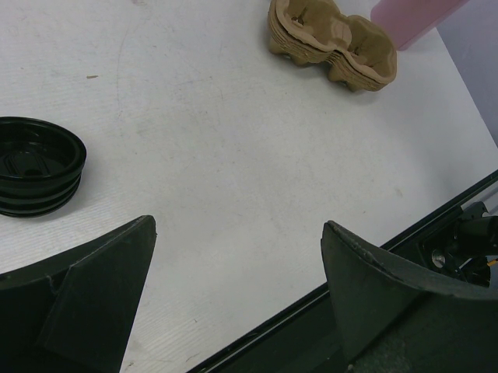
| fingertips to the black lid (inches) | 9.5 |
